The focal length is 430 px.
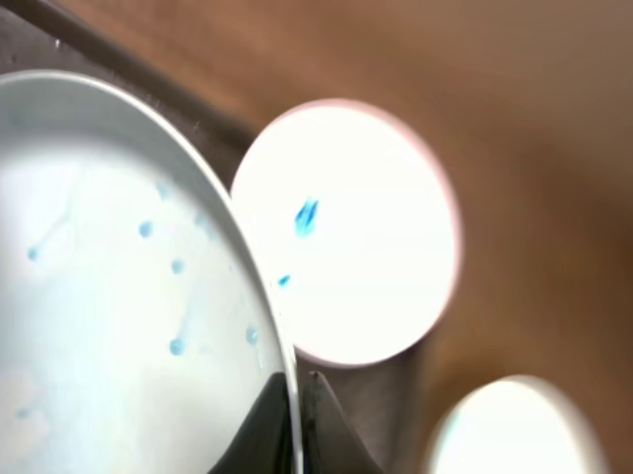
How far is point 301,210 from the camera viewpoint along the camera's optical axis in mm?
305

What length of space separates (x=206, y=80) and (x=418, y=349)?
261 millimetres

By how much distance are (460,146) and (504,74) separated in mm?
150

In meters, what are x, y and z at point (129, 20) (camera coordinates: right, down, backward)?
(-0.134, -0.155, -0.298)

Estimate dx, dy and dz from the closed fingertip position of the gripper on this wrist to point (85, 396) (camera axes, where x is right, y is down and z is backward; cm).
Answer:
(-6.3, 1.2, -2.6)

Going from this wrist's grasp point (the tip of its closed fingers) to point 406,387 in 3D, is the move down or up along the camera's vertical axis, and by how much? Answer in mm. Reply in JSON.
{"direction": "down", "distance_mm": 78}

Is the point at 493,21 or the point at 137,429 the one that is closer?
the point at 137,429

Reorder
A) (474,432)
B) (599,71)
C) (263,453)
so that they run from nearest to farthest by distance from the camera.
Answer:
(263,453) < (474,432) < (599,71)

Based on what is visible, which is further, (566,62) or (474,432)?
(566,62)

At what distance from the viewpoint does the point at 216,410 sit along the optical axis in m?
0.111

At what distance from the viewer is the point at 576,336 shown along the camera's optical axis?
442mm

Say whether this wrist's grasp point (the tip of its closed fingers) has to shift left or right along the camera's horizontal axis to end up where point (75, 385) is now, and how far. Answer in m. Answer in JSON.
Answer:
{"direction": "left", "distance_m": 0.066}

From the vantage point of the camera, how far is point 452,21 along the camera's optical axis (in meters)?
0.481

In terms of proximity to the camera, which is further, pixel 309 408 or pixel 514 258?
pixel 514 258

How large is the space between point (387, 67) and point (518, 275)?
9.51 inches

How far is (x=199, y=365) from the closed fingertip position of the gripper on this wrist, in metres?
0.032

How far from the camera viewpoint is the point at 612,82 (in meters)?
0.495

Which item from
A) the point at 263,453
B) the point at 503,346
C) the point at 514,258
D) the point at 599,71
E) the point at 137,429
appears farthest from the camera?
the point at 599,71

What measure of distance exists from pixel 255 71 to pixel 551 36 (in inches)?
13.30

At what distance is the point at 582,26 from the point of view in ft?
1.481

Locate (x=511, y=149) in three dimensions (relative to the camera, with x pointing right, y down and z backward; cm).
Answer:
(21.6, -9.8, -48.6)

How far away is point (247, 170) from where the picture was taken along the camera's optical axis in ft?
0.938

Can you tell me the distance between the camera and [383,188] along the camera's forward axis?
0.341 metres

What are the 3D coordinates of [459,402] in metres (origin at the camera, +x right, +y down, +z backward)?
(0.112, 0.130, -0.342)

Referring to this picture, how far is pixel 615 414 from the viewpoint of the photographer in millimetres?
434

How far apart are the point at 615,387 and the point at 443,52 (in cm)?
39.7

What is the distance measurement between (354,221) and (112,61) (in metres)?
0.202
